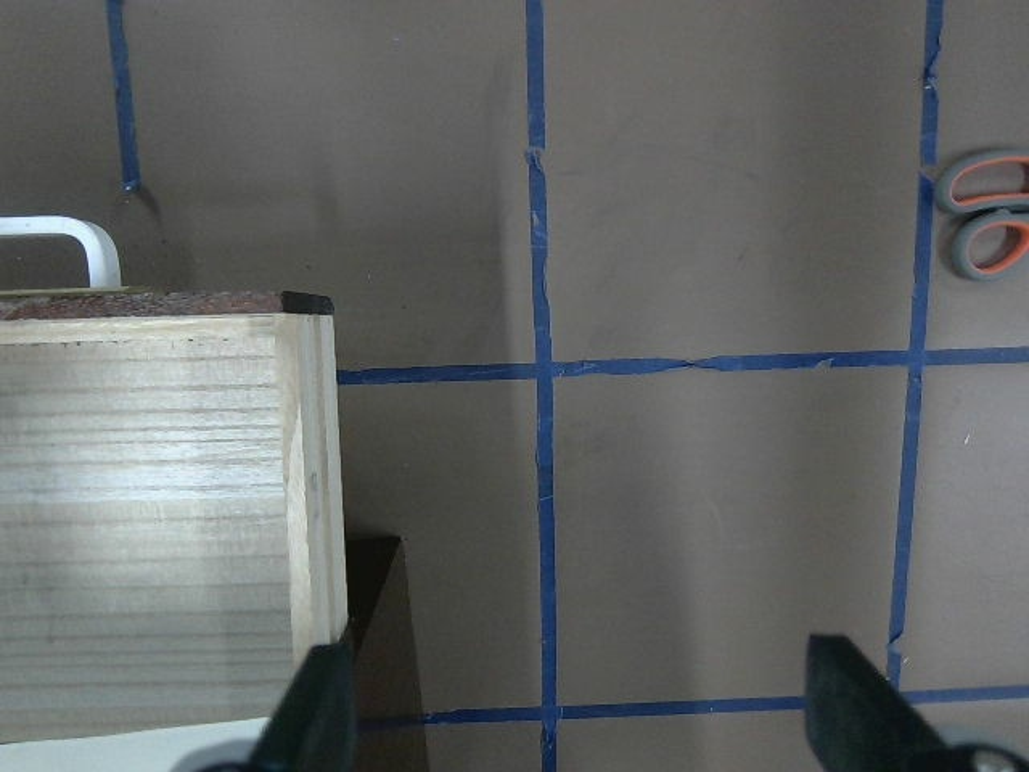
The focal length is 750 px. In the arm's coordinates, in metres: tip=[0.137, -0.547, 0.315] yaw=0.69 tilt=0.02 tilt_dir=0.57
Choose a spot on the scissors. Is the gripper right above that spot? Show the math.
Scissors: pixel (1005, 208)
Spot straight below the gripper: (528, 419)
Gap right in the picture: about 0.297 m
Gap up in the picture: about 0.126 m
Picture right, in the arm's axes = (cos(yaw), sin(yaw)) = (cos(0.69), sin(0.69)) = (0.771, 0.637)
Picture up, in the arm's axes = (-sin(yaw), cos(yaw)) = (-0.637, 0.771)
Move = gap right * picture right + gap up * picture up = 0.297 * (0.771, 0.637) + 0.126 * (-0.637, 0.771) = (0.149, 0.286) m
New position = tip + move = (0.137, -0.547) + (0.149, 0.286) = (0.286, -0.261) m
Distance to move = sqrt(0.149^2 + 0.286^2) = 0.322 m
Lined up (within 0.02 m)? 0.322 >= 0.02, so no
